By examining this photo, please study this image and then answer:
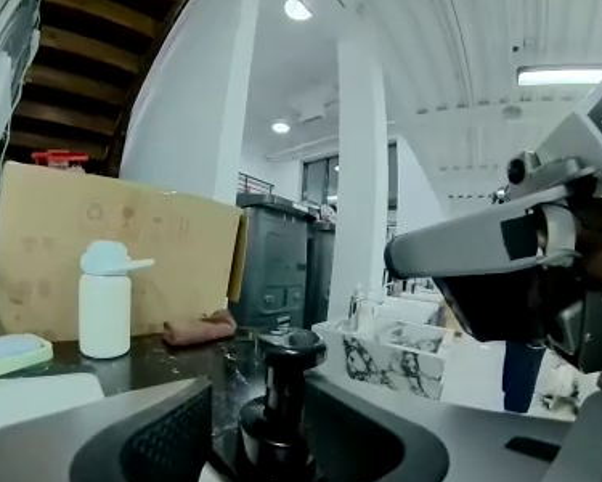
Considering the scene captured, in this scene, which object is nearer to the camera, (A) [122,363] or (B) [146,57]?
(A) [122,363]

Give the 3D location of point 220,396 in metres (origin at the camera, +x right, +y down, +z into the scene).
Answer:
(-0.098, 0.200, 0.262)

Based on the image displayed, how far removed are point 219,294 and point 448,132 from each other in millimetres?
3801

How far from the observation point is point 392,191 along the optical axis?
6.099m

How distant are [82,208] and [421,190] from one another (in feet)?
20.862

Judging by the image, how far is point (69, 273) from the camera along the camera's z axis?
300mm

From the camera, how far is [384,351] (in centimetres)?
70.8

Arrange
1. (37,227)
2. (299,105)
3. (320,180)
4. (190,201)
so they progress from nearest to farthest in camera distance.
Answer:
(37,227) < (190,201) < (299,105) < (320,180)

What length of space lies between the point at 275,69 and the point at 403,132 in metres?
2.350

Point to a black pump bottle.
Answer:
(278, 455)

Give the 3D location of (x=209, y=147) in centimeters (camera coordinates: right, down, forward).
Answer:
(-33.5, -36.4, 85.0)

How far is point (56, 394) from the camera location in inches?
6.39

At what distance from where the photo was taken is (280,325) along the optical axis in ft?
3.855

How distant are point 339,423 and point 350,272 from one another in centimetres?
135.8

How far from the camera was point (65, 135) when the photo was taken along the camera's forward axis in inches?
53.69

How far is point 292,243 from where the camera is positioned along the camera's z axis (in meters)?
1.306

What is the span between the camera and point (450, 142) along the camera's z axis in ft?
11.076

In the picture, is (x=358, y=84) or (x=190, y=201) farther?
(x=358, y=84)
